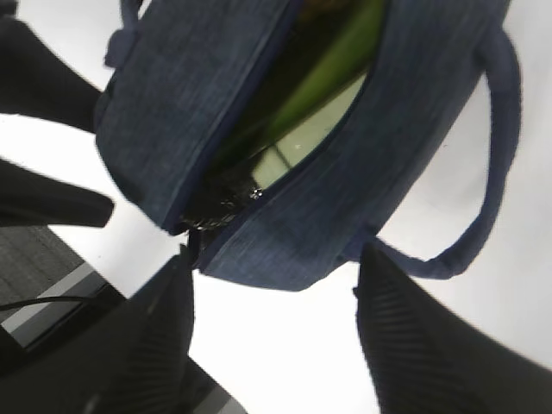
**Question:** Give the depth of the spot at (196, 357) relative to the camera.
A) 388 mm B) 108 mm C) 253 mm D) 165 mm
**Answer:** A)

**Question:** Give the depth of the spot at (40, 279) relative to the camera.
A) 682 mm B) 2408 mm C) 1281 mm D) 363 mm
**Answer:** C)

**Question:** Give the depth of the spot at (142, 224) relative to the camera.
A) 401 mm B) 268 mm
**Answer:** A)

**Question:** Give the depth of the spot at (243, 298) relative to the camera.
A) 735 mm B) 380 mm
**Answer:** B)

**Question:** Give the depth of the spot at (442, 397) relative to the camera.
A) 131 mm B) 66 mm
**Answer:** B)

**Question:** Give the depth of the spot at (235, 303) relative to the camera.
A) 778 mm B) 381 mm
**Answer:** B)

